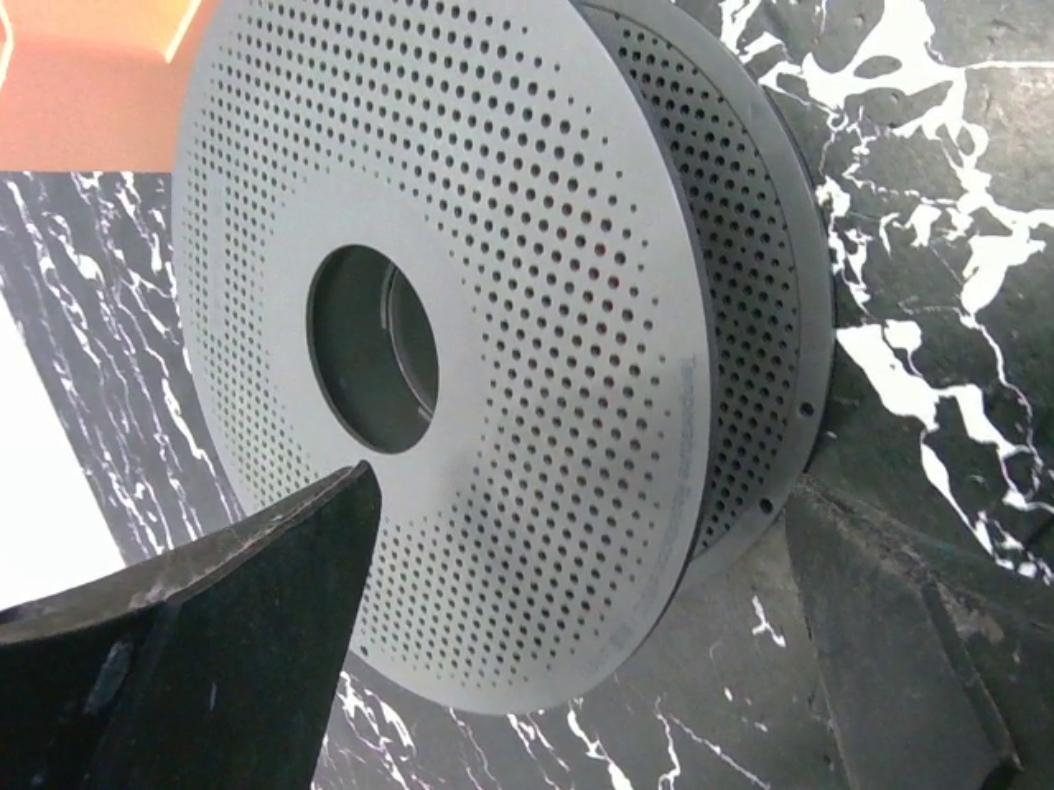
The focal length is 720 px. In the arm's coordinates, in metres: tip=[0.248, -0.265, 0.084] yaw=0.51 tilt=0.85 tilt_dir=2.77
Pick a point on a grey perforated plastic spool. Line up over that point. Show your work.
Grey perforated plastic spool: pixel (429, 130)
Spot straight below the gripper: (576, 486)
Error right in the picture ~ -0.036 m
Error up in the picture ~ 0.073 m
Picture right, in the arm's axes = (cos(yaw), sin(yaw)) = (cos(0.51), sin(0.51)) = (0.873, 0.488)
Picture up, in the arm's axes = (-sin(yaw), cos(yaw)) = (-0.488, 0.873)
Move = error right * picture right + error up * picture up = -0.036 * (0.873, 0.488) + 0.073 * (-0.488, 0.873) = (-0.067, 0.046) m
Goal = tip + move = (0.248, -0.265) + (-0.067, 0.046) = (0.181, -0.219) m
Distance to move = sqrt((-0.067)**2 + 0.046**2) = 0.081 m
Lined up already (within 0.02 m)? 0.081 >= 0.02, so no
